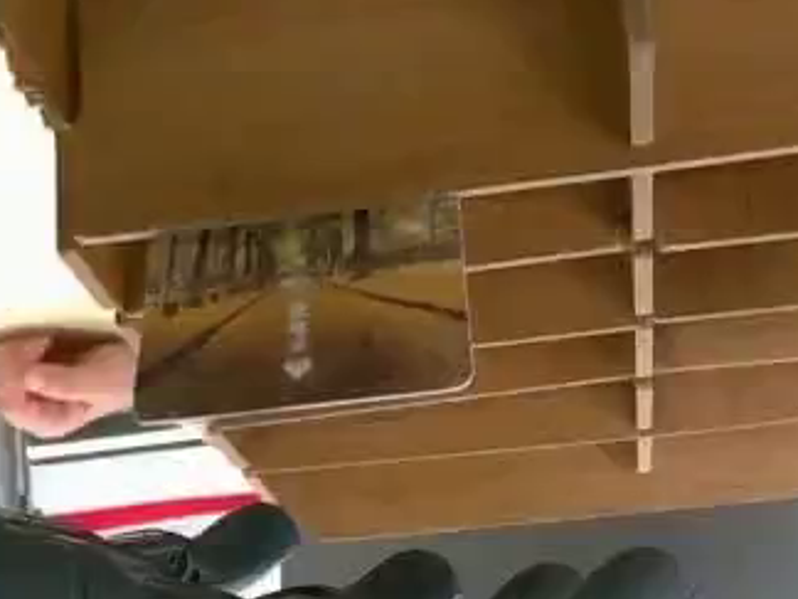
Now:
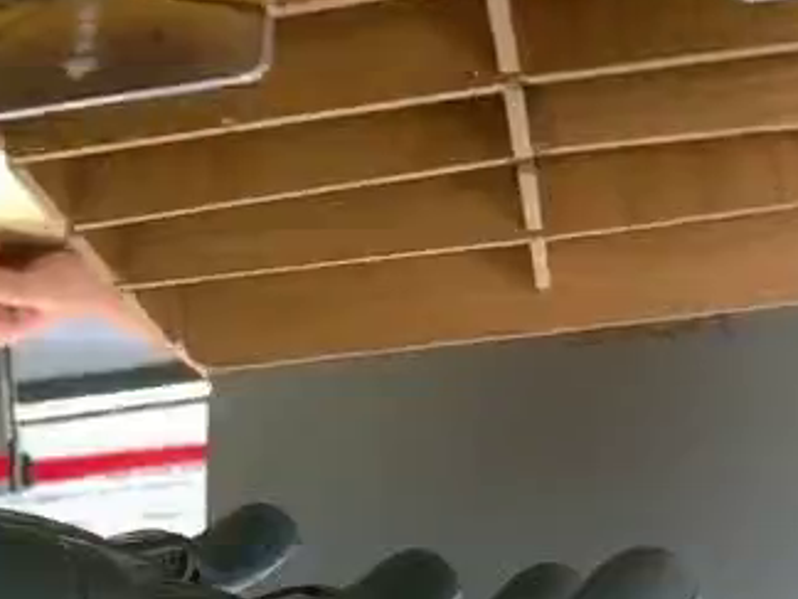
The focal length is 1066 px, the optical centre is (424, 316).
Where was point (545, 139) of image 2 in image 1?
[665, 361]
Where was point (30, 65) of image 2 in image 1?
[249, 362]
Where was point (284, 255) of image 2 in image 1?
[406, 446]
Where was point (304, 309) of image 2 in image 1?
[413, 484]
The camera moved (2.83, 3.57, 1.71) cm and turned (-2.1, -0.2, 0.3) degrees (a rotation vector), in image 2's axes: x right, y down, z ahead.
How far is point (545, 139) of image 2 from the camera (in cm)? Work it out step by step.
Match in image 1: (665, 361)
Lens distortion: small
Without the rotation = (665, 361) rotated by (2.1, 0.2, -0.3) degrees = (669, 321)
Parallax in y = 321 - 139 = 182 px
Pixels from centre = 321 - 316 = 5 px
Depth = (focal length * move down - pixels from centre * move ahead) / parallax = (1066 * 3.57 - 5 * 1.71) / 182 = (3805.62 - 8.55) / 182 = 3797.07 / 182 = 20.9 cm
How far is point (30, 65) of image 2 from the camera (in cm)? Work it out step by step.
Match in image 1: (249, 362)
Lens distortion: small
Without the rotation = (249, 362) rotated by (2.1, 0.2, -0.3) degrees = (253, 324)
Parallax in y = 324 - 65 = 259 px
Pixels from centre = 324 - 316 = 8 px
Depth = (focal length * move down - pixels from centre * move ahead) / parallax = (1066 * 3.57 - 8 * 1.71) / 259 = (3805.62 - 13.68) / 259 = 3791.94 / 259 = 14.6 cm
